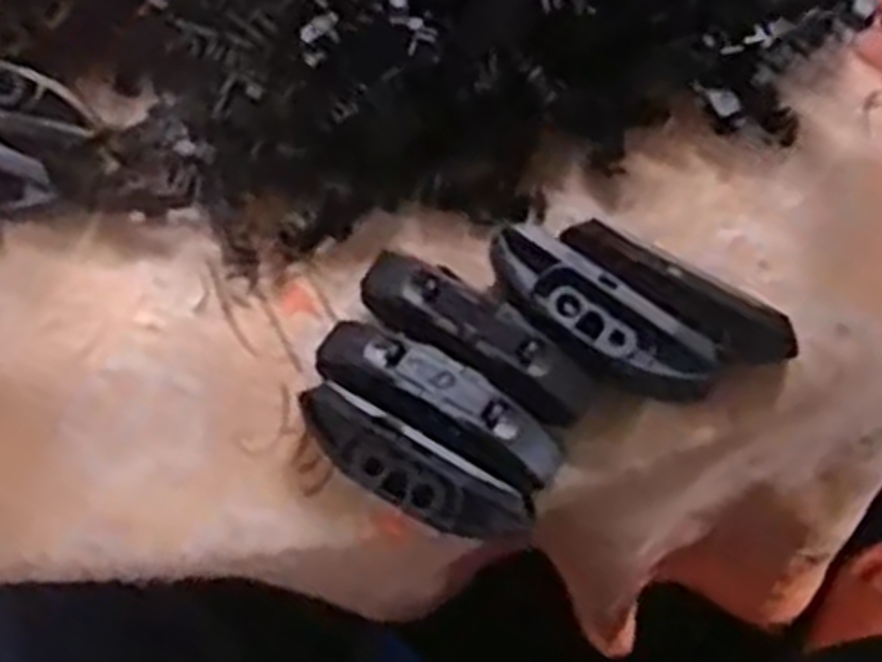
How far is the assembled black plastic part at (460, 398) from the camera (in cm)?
32.7
